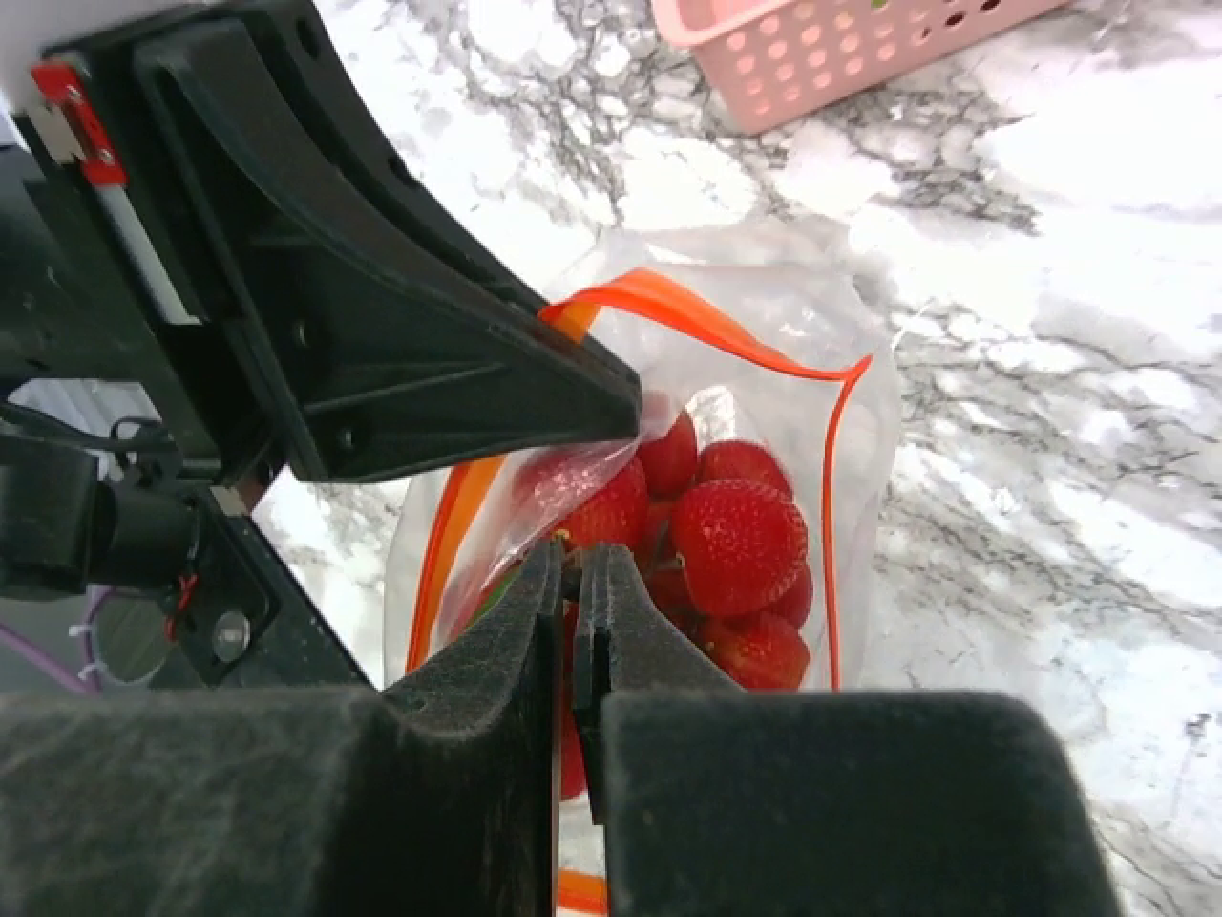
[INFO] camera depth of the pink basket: 33.0 centimeters.
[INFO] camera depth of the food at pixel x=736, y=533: 18.7 centimeters.
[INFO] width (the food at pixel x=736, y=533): 3.4 centimeters.
